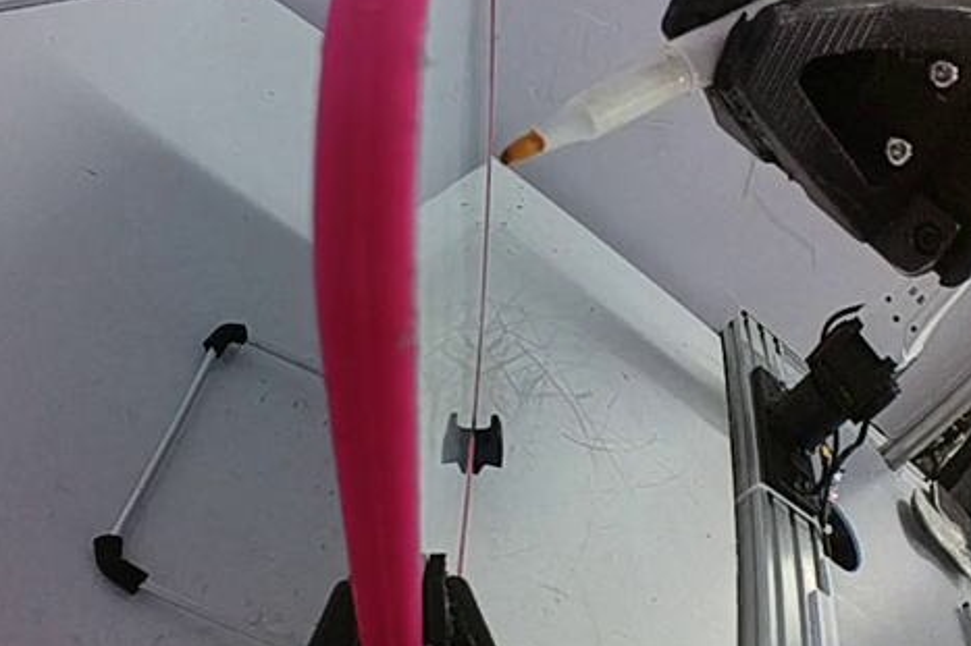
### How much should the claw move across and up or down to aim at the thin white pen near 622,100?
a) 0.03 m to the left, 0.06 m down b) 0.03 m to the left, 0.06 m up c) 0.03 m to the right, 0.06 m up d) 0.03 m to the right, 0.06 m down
c

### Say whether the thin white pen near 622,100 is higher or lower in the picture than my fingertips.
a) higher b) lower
a

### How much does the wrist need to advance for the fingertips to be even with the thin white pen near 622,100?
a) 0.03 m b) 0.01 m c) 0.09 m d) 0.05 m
d

